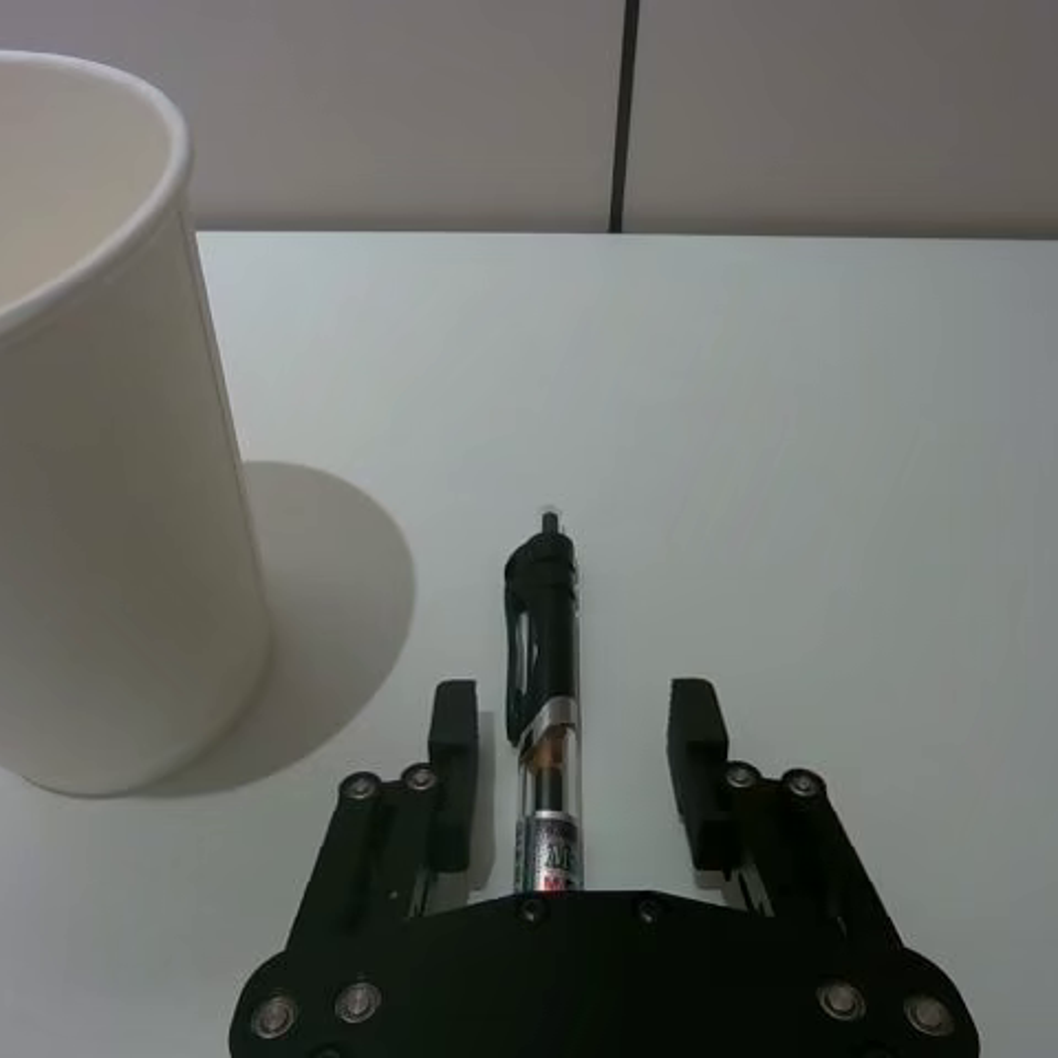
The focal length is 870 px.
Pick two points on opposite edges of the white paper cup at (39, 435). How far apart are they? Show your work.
Actual span ≈ 12.7 cm
Edge pixels: (39, 56), (39, 783)
Span in pixels = 783 - 56 = 727 px
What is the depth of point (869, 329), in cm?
27.1
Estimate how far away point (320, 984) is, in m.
0.106
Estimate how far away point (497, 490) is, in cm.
22.8
